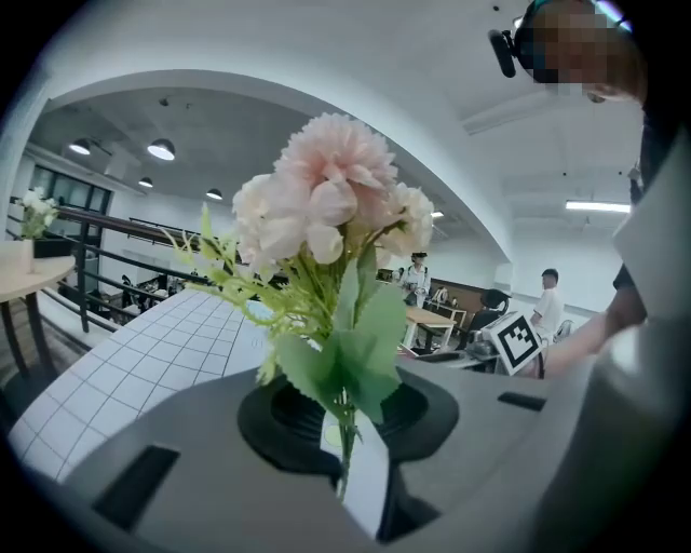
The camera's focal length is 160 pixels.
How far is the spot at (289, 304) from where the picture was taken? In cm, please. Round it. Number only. 10
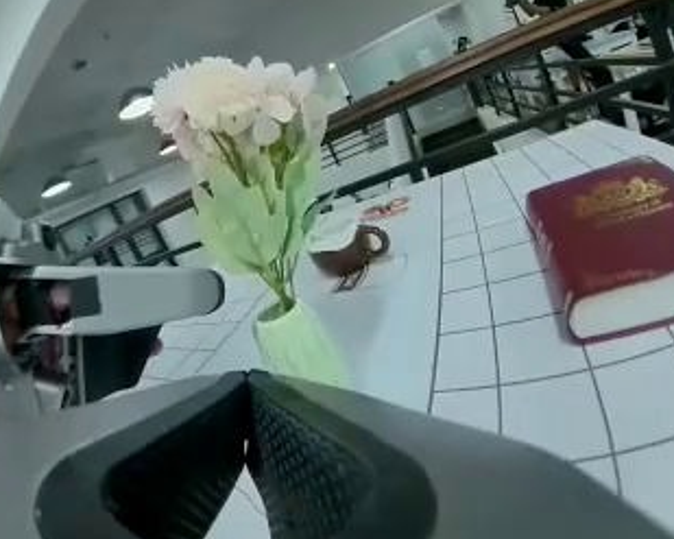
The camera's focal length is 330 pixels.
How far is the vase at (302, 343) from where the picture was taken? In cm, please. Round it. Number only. 21
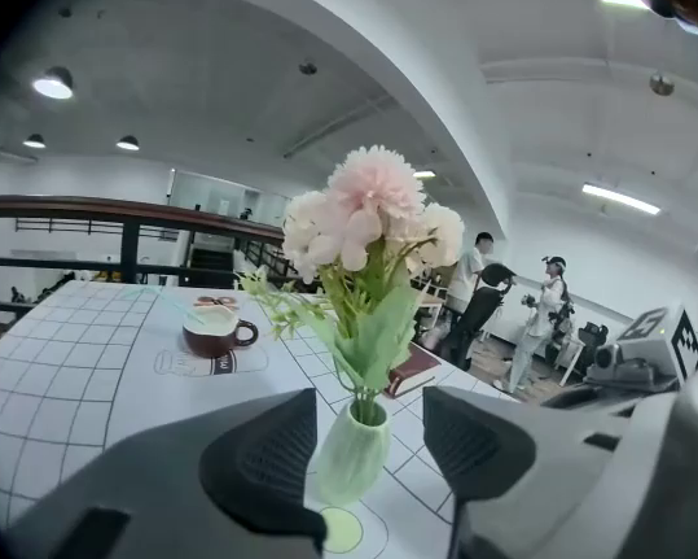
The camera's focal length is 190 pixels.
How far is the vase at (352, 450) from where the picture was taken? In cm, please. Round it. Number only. 11
